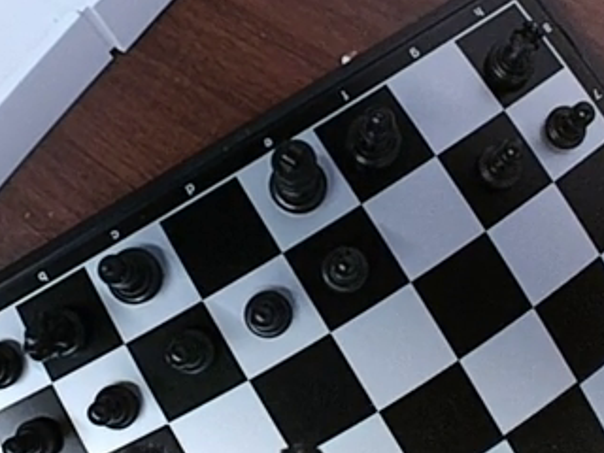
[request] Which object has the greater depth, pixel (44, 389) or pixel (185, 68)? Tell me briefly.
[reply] Pixel (185, 68), I'd say.
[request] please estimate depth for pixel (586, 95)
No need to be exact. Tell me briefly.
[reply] About 22 cm.
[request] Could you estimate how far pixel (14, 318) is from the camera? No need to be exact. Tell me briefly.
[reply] It's about 22 cm away.
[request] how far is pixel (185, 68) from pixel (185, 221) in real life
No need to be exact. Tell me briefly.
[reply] Around 7 cm, point to point.
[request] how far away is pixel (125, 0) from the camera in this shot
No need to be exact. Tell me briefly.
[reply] About 22 cm.
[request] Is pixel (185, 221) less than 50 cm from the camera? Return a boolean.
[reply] True
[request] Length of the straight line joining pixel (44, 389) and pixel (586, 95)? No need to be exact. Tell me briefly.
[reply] Estimated: 23 cm.
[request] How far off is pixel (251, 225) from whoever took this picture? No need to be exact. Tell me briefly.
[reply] Approximately 22 cm.
